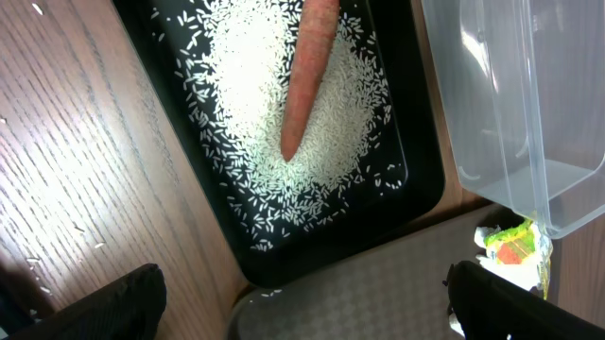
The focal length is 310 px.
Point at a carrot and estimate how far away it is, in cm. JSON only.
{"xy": [318, 26], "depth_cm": 21.5}
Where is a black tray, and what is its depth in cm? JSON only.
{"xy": [379, 213], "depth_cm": 29.4}
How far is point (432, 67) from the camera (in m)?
0.282
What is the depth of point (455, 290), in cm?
9.3
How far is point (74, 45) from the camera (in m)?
0.201
